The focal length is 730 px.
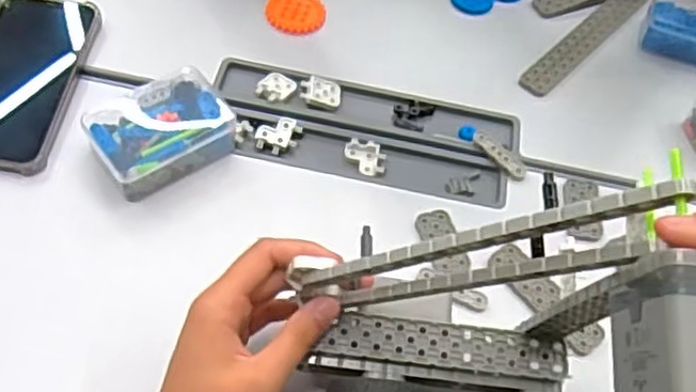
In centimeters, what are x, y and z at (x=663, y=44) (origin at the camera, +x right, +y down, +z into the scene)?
(27.0, -13.0, 64.1)

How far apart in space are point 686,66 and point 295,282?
43.0 centimetres

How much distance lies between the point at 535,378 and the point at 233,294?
17.4 centimetres

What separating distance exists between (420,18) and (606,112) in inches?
6.91

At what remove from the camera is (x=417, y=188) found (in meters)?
0.544

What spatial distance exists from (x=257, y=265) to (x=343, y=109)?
0.219 meters

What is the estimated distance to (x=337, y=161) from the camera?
547mm

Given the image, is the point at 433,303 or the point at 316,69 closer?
the point at 433,303

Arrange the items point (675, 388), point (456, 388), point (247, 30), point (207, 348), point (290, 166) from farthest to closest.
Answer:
1. point (247, 30)
2. point (290, 166)
3. point (456, 388)
4. point (207, 348)
5. point (675, 388)

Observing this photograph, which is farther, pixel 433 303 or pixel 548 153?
pixel 548 153

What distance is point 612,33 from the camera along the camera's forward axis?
0.656 meters

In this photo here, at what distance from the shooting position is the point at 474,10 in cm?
65.7

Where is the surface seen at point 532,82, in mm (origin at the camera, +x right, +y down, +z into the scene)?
(151, -93, 611)

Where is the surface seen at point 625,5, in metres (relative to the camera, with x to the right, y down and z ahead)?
(0.252, -0.173, 0.681)

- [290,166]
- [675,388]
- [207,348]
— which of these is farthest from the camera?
[290,166]

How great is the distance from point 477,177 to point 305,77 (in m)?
0.157

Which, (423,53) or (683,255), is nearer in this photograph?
(683,255)

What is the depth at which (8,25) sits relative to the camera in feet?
1.866

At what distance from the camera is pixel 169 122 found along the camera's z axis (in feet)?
1.683

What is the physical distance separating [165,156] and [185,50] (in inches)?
4.90

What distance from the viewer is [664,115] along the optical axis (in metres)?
0.606

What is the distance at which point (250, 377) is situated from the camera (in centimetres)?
37.4

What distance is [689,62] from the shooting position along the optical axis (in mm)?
642
